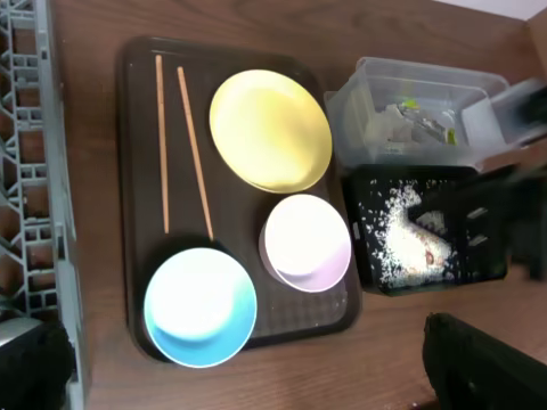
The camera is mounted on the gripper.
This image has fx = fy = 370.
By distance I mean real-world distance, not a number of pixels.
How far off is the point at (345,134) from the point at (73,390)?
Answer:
44.9 centimeters.
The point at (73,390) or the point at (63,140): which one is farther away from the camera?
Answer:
The point at (63,140).
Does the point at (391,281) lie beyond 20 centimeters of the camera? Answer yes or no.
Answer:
Yes.
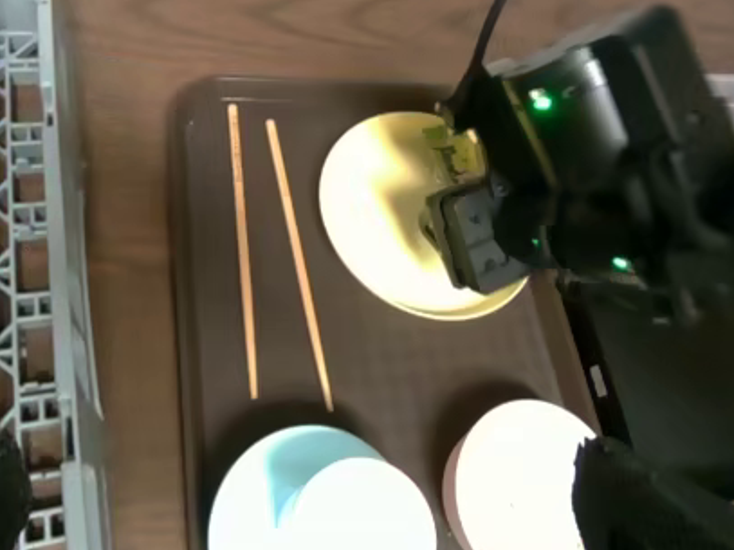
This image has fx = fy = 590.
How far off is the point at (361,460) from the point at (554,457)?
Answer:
17.2 centimeters.
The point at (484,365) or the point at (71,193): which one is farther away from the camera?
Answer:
The point at (484,365).
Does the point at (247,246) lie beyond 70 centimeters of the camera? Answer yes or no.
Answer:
No.
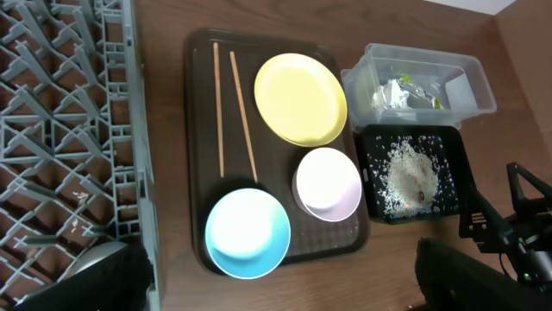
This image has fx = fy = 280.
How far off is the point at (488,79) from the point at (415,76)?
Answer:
32.3 centimeters.
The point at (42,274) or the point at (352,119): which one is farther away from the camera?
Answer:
The point at (352,119).
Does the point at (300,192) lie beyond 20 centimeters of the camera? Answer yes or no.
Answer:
Yes.
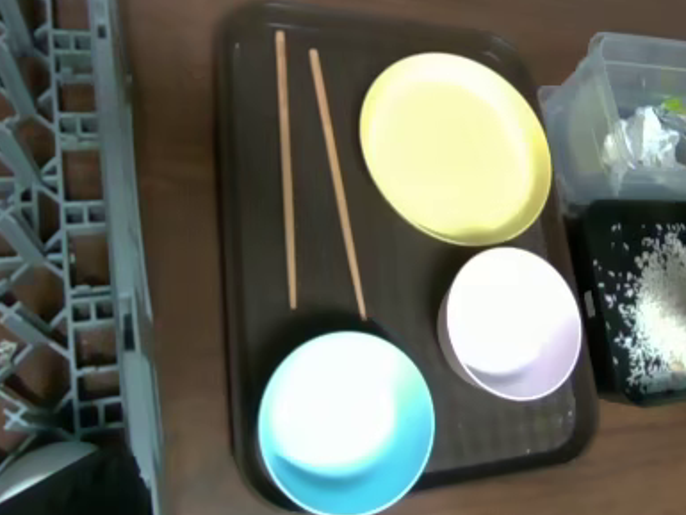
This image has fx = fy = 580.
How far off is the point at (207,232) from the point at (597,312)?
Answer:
33.3 centimeters.
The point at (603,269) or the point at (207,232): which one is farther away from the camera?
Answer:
The point at (603,269).
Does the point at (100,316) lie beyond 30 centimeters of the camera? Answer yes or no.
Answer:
Yes.
